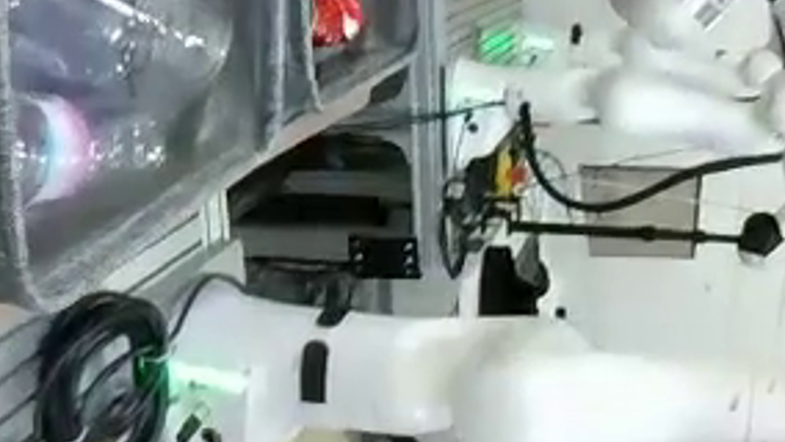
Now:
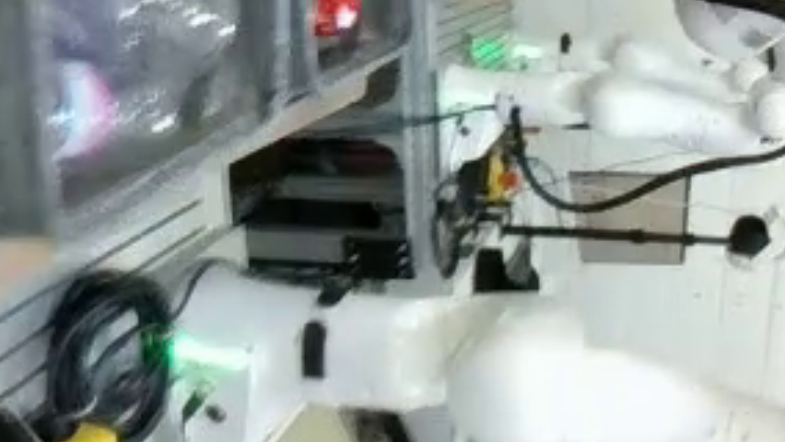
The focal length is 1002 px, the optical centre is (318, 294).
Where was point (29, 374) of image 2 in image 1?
[16, 406]
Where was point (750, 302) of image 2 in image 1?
[761, 299]
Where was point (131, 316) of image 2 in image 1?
[123, 341]
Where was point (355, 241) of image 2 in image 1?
[360, 240]
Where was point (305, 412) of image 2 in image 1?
[304, 435]
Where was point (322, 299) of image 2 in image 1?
[322, 320]
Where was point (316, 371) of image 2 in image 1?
[316, 395]
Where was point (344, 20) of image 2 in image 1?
[346, 29]
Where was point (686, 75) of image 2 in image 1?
[698, 69]
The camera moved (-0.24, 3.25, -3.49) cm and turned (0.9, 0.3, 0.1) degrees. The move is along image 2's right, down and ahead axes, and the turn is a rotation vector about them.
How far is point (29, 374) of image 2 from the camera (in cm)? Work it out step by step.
In image 1: (16, 406)
Lens distortion: too large to triangulate
Depth by eye ≈ 77.3 cm
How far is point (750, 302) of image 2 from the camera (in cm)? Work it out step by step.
In image 1: (761, 299)
Lens distortion: too large to triangulate
Depth by eye ≈ 318.9 cm
